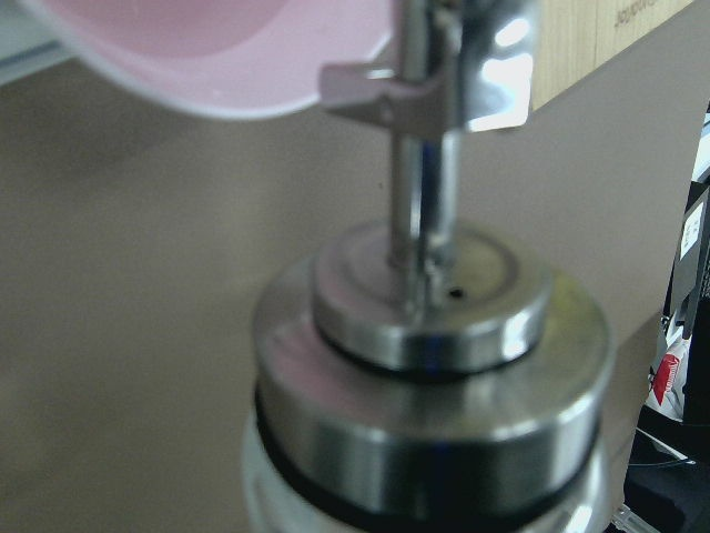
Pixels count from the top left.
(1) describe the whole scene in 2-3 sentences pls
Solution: A blurry close-up shows a container with a stepped, round metal top and a shiny upright rod, over a brownish surface. Part of a pink, round-rimmed item and a piece of light wood with printed text are at the top. Dark clutter and a red and white item sit along the right edge.
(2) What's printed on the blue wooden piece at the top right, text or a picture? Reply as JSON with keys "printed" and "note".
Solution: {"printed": "text", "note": "the wooden piece is light tan, not blue"}
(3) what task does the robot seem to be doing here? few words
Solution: Unclear, maybe handling a metal-topped container
(4) how far between the spot at 426,167 and the spot at pixel 277,304
Give it in metres. Just the number.
Solution: 0.085
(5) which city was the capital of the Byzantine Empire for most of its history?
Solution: Constantinople
